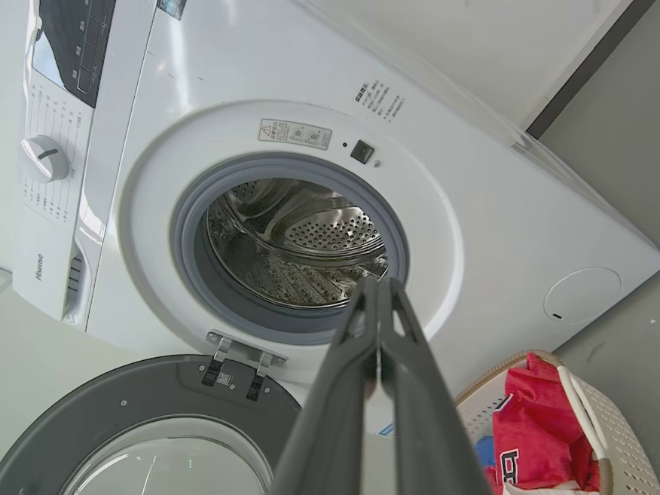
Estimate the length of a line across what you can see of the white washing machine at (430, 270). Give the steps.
Real span ≈ 93.4 cm
Edges: (13, 270), (658, 270)
Apparent span = 658 - 13 = 645 px
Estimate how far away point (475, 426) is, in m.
0.628
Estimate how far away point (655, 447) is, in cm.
46.2
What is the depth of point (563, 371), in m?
0.449
